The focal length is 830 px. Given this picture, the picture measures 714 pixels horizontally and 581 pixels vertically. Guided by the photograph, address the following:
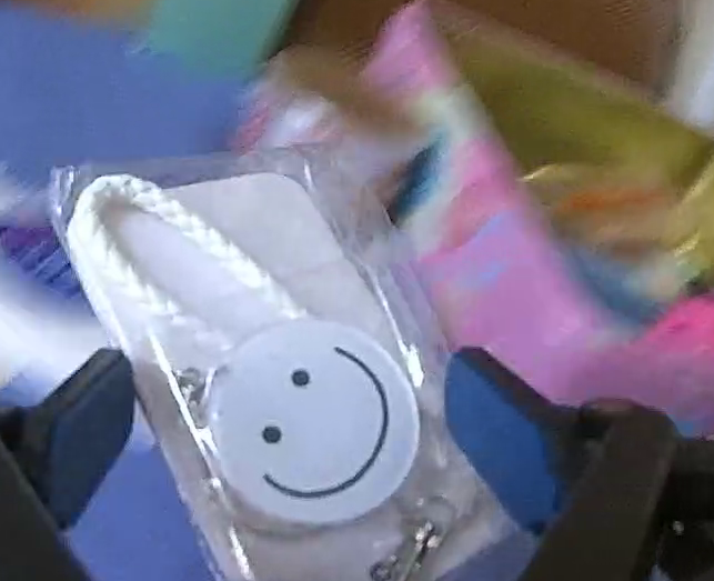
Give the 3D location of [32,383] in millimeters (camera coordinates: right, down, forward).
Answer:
(-96, 30, 233)

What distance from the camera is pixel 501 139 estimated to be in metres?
0.566

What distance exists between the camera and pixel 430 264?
0.366 m

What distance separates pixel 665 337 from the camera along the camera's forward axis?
0.329m

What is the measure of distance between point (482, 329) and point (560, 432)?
20.7cm

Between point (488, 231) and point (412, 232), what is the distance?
0.223 ft

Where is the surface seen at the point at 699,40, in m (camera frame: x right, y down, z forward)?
(0.329, -0.227, 0.715)

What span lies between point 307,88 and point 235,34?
12.2cm

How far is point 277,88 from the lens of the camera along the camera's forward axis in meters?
0.353

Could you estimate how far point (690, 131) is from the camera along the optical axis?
1.924ft

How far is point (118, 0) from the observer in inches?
18.04

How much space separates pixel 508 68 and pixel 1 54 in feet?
1.061

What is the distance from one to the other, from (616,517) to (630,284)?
314 mm

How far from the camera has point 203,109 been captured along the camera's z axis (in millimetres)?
421

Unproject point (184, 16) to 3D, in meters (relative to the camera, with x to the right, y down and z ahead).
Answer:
(-0.098, -0.155, 0.447)

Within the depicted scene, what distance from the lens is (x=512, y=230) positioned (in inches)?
12.15

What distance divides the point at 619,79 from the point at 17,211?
0.535 meters

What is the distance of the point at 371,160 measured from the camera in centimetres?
35.7
